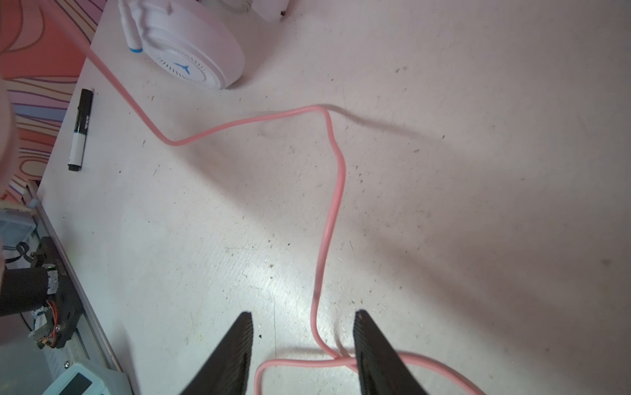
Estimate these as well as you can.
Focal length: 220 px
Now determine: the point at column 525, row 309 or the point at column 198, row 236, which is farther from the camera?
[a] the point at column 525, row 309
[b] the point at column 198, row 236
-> [b]
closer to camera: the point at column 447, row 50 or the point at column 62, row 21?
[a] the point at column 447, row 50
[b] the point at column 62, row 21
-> [a]
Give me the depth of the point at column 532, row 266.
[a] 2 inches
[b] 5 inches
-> [b]
